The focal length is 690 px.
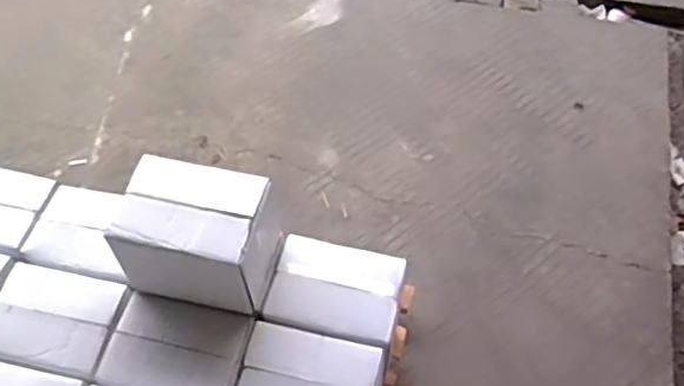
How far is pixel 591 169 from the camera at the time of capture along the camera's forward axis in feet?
6.20

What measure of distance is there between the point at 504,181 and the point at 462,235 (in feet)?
0.67

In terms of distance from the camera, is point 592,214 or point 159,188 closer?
point 159,188

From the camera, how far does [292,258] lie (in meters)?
1.25

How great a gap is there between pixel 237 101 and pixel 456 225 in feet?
2.51

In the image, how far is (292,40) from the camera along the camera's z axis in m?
2.25

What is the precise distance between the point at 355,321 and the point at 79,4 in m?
1.78

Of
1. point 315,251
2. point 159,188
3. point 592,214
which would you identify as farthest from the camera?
point 592,214

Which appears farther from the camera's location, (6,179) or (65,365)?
(6,179)

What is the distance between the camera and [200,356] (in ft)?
3.73

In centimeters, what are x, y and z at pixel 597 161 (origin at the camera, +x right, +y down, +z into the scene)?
(67.6, -8.3, 186.2)

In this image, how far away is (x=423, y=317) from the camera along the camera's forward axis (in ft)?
5.28

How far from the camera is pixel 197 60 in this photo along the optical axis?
2.19 meters

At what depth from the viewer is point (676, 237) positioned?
73.66 inches

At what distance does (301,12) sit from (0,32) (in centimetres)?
101.3

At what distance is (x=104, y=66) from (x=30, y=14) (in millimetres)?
424

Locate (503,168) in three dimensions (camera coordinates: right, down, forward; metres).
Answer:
(0.439, -0.066, 1.904)

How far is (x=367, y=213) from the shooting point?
185.6 cm

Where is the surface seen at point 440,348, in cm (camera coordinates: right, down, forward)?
(22.7, 35.8, 159.5)

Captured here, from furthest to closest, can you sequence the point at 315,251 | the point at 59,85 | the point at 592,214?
the point at 59,85 → the point at 592,214 → the point at 315,251

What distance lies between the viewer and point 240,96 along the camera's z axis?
2.10m

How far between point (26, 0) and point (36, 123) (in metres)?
0.64
